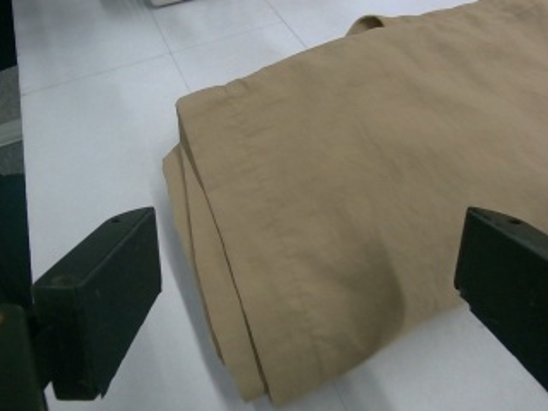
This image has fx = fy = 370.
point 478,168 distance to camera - 13.9 cm.
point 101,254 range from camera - 7.4 cm.
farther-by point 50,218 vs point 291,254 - 6.6 cm.
